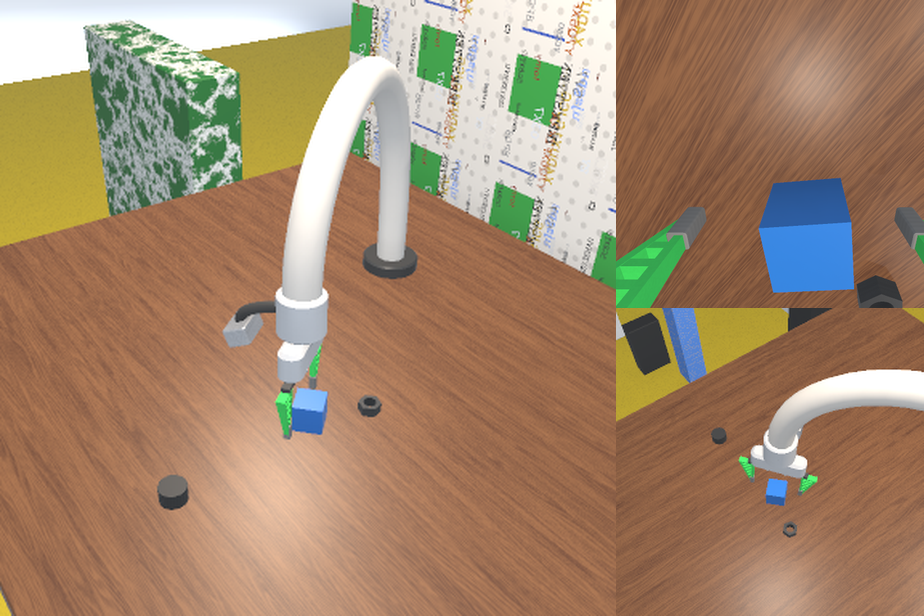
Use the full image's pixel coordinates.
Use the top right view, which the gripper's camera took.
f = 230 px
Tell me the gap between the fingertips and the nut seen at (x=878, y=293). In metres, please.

0.078 metres

